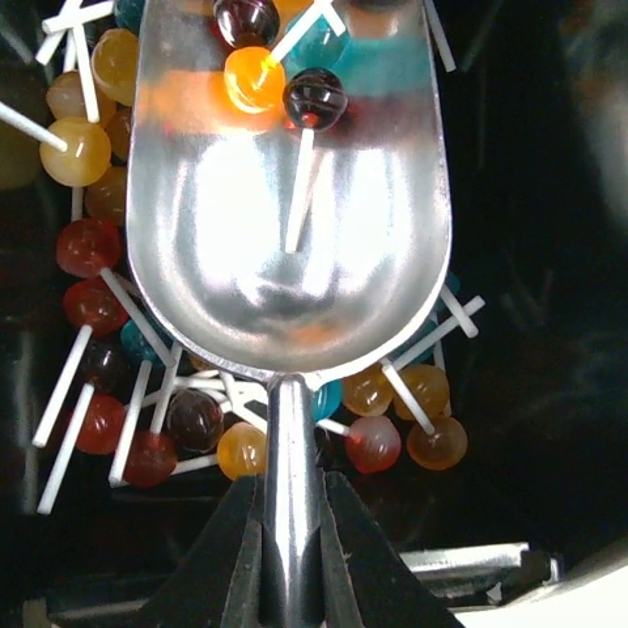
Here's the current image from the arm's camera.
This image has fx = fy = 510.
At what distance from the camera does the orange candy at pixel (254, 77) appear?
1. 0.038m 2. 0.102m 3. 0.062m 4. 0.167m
2.

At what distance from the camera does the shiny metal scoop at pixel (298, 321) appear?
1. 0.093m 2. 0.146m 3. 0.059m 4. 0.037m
1.

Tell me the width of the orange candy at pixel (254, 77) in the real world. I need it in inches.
0.5in

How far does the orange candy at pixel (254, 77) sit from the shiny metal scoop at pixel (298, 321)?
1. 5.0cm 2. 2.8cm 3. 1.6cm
1.

